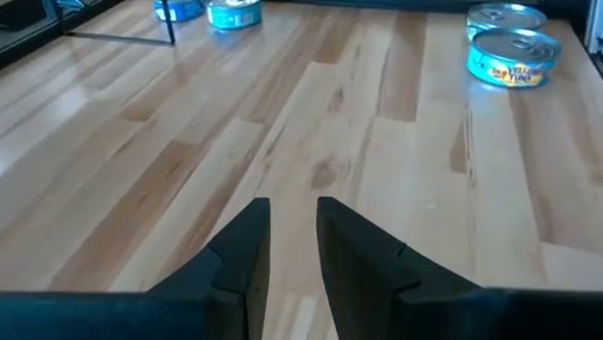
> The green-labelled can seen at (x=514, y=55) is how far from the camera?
approximately 397 mm
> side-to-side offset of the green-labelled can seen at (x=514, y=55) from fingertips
right: 252 mm
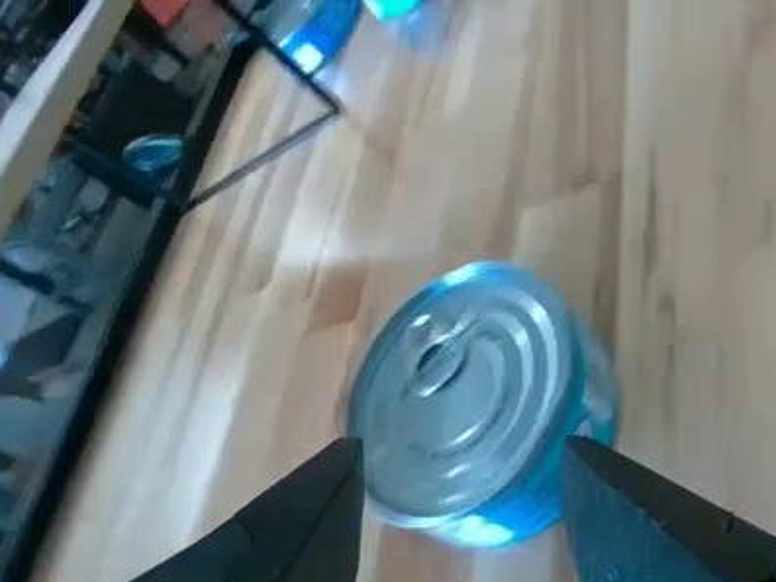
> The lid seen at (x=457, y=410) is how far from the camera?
approximately 187 mm
